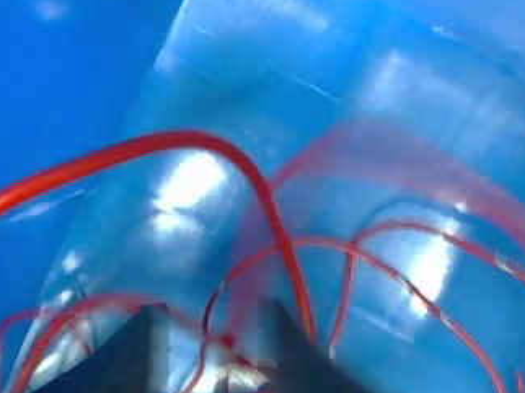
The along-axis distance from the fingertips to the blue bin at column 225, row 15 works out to 5.4 centimetres.
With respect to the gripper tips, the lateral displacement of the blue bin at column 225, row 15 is 0.3 centimetres right.
